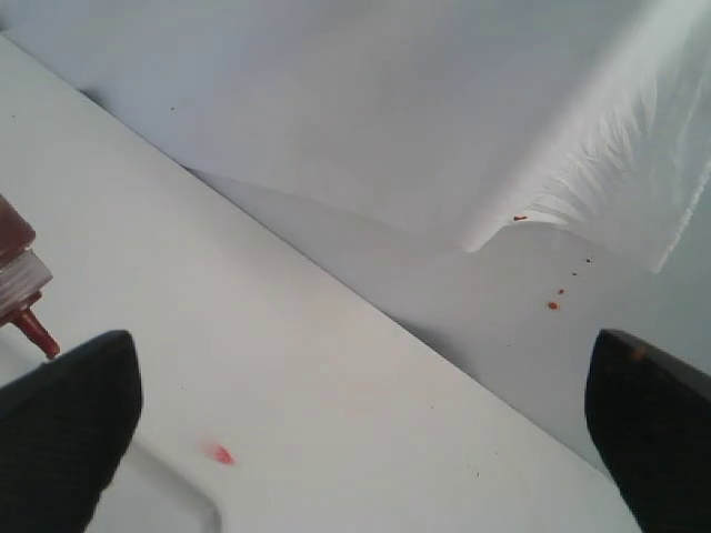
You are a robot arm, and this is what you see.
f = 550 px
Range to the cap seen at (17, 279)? ~28.3 cm
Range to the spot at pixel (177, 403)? ~45.2 cm
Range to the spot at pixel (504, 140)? ~48.2 cm
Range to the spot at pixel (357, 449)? ~50.1 cm
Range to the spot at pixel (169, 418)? ~43.9 cm
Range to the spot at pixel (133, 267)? ~55.0 cm
